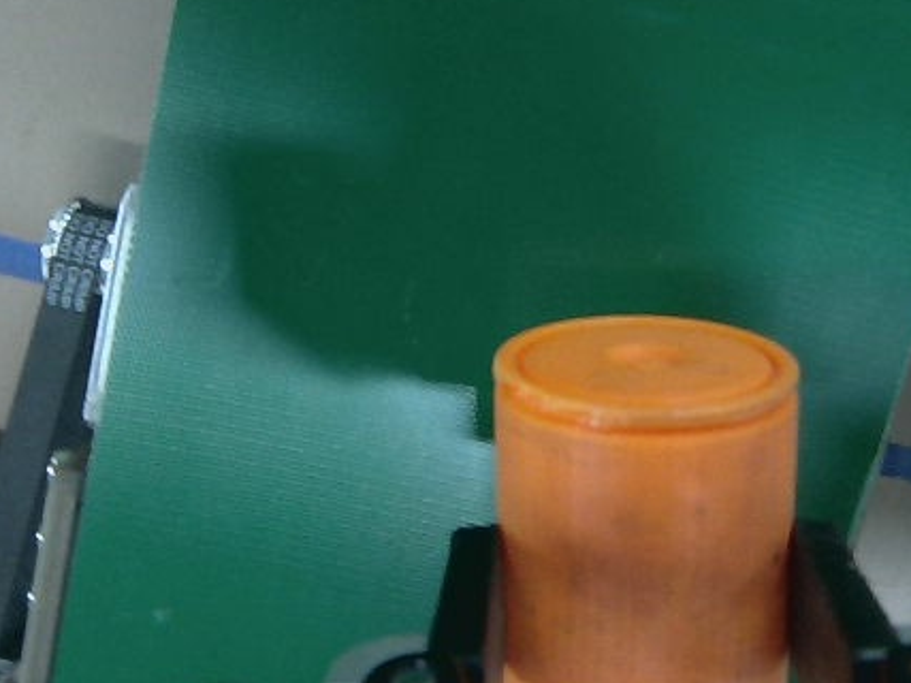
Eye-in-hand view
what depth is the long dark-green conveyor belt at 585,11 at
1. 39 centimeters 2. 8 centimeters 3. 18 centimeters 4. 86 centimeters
3
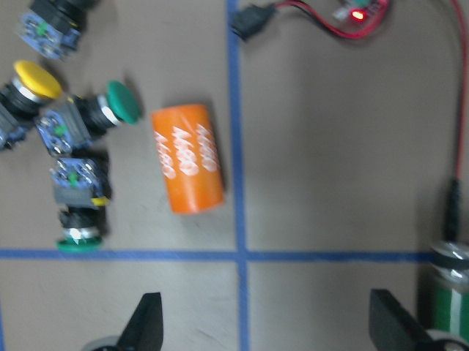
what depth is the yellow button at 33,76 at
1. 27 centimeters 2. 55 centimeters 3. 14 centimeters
1
